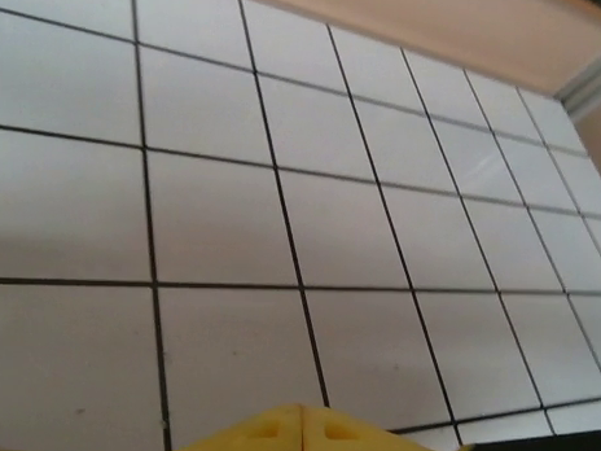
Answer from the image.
Question: At what distance from the camera does the surface at (75, 292) appear? Answer in centimeters. Roughly is fine.
Answer: 27 centimeters

Question: need distance the surface at (90, 290) to the surface at (40, 16)
Answer in centimeters. Roughly is fine.
Answer: 21 centimeters

Question: Let me check the distance from the surface at (305, 244) to the surface at (281, 21). Answer in centimeters. Roughly is fine.
Answer: 25 centimeters

Question: Judging by depth only, is the surface at (126, 18) nearer to the viewer than the surface at (281, 21)? Write 1 for yes and 0 for no.
Answer: 1

Question: How far from the camera would you say the surface at (90, 290) is? Answer in centimeters. Roughly is fine.
Answer: 28 centimeters

Question: Can you tell how far the surface at (40, 16) is from the camera? Answer in centimeters. Roughly is fine.
Answer: 36 centimeters

Question: From where this photo was taken, how far away is the surface at (305, 244)? Answer in centimeters. Roughly is fine.
Answer: 37 centimeters

Question: Would you say the surface at (338, 48) sits under 40 centimeters away from the camera? Write 1 for yes and 0 for no.
Answer: 0

